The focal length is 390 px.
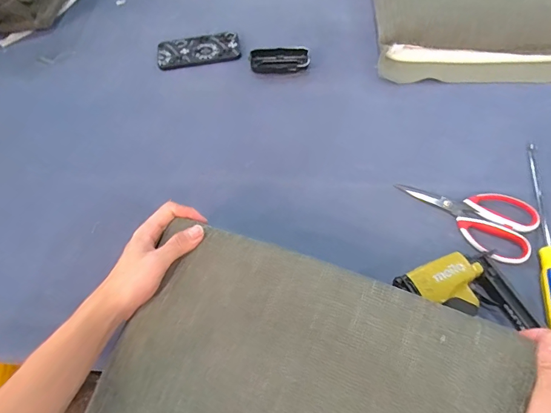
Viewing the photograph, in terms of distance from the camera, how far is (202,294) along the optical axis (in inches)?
16.50

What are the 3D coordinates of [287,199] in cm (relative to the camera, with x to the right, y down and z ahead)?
(1.8, -1.1, 59.3)

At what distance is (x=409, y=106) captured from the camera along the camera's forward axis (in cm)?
65.7

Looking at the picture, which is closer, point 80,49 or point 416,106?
point 416,106

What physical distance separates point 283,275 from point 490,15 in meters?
0.630

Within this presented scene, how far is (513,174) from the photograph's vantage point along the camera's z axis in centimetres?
58.2

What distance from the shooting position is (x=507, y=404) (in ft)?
1.179

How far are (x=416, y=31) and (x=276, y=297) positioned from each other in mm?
564

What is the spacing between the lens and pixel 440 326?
1.248 ft

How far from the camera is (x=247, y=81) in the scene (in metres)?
0.697

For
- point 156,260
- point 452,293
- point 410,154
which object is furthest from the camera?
point 410,154

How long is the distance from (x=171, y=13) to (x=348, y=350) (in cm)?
76.8

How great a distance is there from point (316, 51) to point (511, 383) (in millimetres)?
581

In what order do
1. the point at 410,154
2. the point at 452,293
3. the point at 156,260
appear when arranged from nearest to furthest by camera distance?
the point at 156,260 < the point at 452,293 < the point at 410,154

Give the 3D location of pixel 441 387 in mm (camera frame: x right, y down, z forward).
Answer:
(157, 171, 366)

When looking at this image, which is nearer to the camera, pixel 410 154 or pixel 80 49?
pixel 410 154

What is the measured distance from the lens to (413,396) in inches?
14.46

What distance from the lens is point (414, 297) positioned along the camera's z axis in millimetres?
390

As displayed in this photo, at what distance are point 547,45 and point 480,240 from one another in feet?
1.413

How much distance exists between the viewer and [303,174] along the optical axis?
2.014 feet

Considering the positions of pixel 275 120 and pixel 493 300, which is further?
pixel 275 120

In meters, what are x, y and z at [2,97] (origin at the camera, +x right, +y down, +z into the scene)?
(-0.491, -0.196, 0.697)

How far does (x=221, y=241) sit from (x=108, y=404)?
202mm
